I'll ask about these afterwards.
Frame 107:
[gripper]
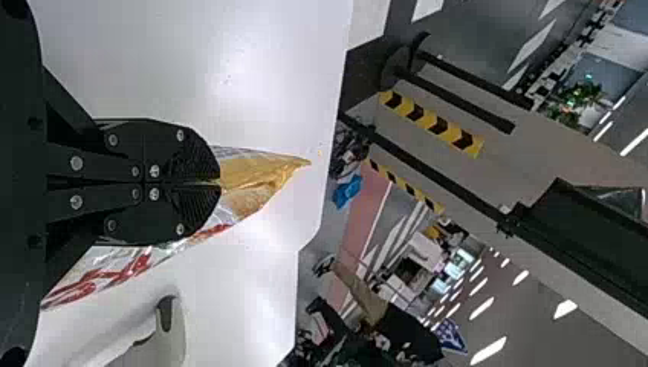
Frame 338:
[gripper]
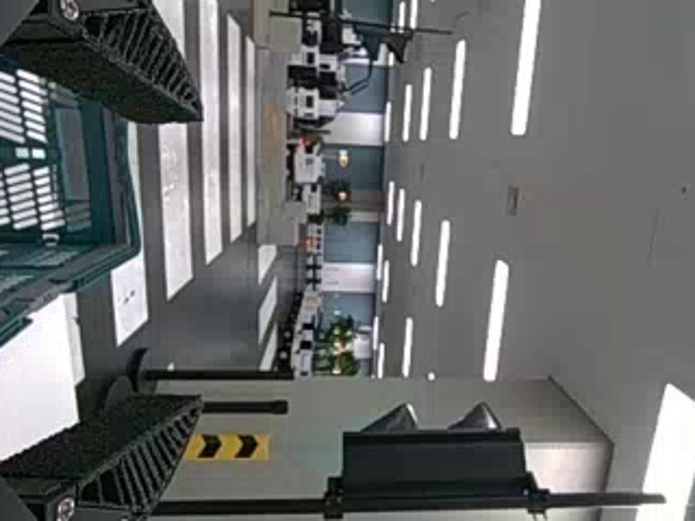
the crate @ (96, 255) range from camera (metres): 0.46
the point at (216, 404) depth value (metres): 2.47
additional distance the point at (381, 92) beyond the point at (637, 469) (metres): 10.12
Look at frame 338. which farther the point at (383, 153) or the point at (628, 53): point at (383, 153)
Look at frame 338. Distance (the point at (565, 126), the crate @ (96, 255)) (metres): 3.45
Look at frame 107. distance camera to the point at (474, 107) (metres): 2.01
